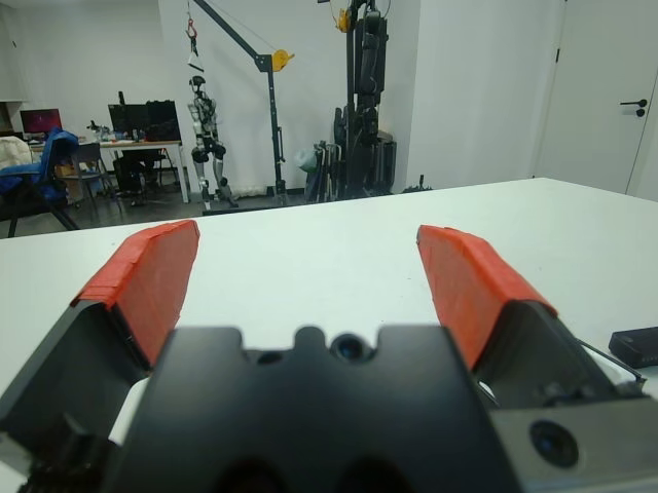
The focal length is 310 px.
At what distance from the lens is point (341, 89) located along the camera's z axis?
324.4 cm

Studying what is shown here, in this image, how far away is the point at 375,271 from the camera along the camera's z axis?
0.396 m

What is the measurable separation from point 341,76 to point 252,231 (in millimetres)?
3265

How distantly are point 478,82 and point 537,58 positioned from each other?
51.7 centimetres

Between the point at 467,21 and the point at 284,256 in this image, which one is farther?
the point at 467,21

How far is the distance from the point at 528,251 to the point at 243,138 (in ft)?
10.956

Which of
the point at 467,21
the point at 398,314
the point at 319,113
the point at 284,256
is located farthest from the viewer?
the point at 319,113

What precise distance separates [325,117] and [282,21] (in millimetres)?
948

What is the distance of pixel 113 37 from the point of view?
3229 mm

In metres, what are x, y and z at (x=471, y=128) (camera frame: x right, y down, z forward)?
(1.411, -1.129, 2.688)

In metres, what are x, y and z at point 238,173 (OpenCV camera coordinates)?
(-0.808, -0.967, 3.499)

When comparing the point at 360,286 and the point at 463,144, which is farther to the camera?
the point at 463,144

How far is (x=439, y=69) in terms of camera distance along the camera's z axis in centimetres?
247.0

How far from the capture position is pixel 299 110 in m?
3.282

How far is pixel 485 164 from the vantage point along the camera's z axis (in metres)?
2.828

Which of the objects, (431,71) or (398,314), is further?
(431,71)

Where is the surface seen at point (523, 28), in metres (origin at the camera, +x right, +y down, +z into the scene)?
(1.697, -1.824, 2.387)

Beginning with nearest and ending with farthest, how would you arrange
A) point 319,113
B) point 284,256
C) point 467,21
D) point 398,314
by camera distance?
point 398,314
point 284,256
point 467,21
point 319,113

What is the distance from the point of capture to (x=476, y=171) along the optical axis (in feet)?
9.334

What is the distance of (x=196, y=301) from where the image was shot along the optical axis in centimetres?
33.9

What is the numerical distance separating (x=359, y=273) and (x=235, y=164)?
132.37 inches

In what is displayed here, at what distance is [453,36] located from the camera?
7.800 ft

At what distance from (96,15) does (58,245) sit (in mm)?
4041
